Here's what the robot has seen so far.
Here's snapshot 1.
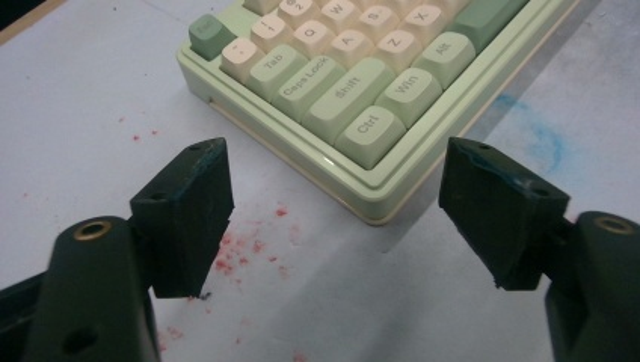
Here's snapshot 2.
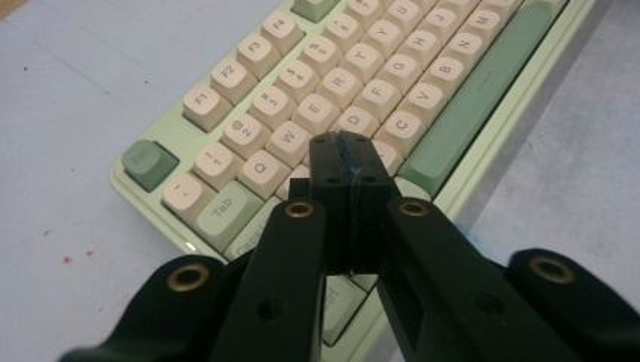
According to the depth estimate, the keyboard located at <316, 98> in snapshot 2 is 6.0 in from the camera.
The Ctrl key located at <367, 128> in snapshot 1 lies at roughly 4.7 in from the camera.
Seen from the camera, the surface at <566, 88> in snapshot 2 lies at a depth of 6.8 in.
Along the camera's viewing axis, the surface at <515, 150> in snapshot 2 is 6.4 in out.
